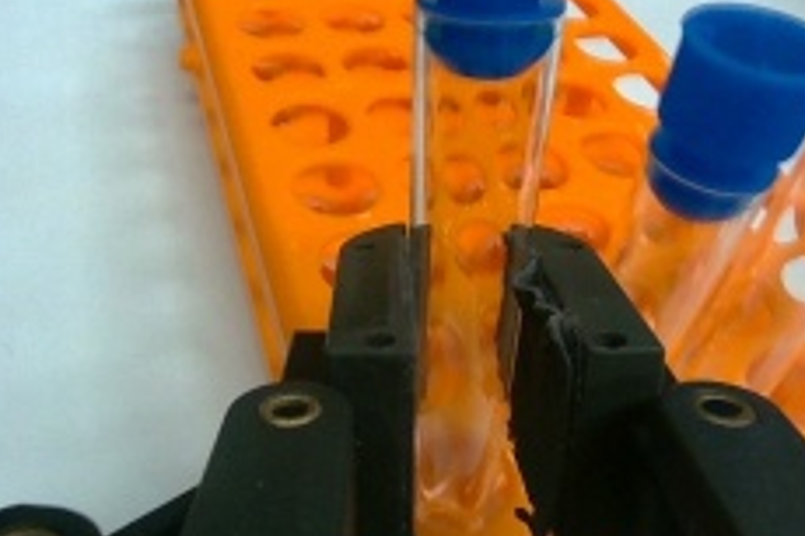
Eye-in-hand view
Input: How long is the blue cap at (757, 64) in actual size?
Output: 23 mm
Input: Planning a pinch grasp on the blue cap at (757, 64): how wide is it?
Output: 15 mm
